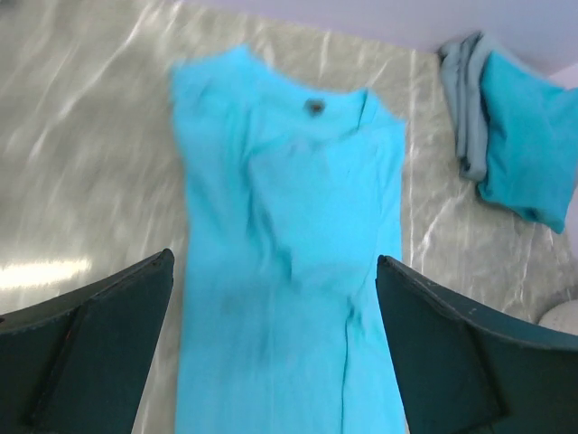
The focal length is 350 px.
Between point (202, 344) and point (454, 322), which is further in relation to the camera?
point (202, 344)

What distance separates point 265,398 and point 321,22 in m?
0.414

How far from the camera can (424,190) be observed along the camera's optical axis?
471mm

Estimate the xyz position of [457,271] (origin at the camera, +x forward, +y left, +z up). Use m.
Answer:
(0.477, -0.231, -0.071)

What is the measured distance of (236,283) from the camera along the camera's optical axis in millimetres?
326

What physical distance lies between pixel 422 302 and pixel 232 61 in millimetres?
333

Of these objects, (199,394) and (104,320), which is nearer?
(104,320)

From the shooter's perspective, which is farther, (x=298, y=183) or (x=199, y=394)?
(x=298, y=183)

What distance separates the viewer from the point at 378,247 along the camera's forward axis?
1.332 ft

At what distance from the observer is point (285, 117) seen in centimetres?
38.0

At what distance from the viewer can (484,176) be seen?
0.502 metres

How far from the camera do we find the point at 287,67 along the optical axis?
1.291ft

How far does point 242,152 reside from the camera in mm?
344

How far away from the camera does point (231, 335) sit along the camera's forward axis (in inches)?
12.56

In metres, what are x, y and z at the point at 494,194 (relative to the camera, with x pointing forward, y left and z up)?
(0.491, -0.290, 0.034)

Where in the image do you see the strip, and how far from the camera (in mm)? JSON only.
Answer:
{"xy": [289, 227], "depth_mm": 352}

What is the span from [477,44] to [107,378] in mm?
587

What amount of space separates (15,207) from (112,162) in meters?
0.076
